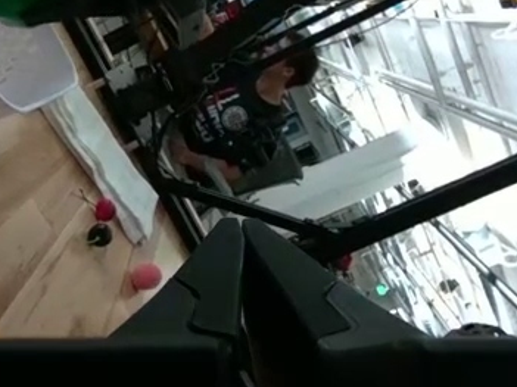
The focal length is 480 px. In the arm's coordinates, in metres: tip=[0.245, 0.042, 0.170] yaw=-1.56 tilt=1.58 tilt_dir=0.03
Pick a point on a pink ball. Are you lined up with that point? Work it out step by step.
Pink ball: at (148, 274)
Spot straight below the gripper: left of the image
Offset right in the image ≈ 0.177 m
Offset up in the image ≈ 0.361 m
Image right, in the arm's axes = (cos(yaw), sin(yaw)) = (cos(-1.56), sin(-1.56)) = (0.011, -1.000)
Image up, in the arm's axes = (-sin(yaw), cos(yaw)) = (1.000, 0.011)
Move = offset right × image right + offset up × image up = 0.177 × (0.011, -1.000) + 0.361 × (1.000, 0.011) = (0.363, -0.173) m
Goal = tip + move = (0.245, 0.042) + (0.363, -0.173) = (0.608, -0.131) m
Distance to move = √(0.363² + (-0.173)²) = 0.402 m
Lined up (within 0.02 m)? 0.402 ≥ 0.02, so no
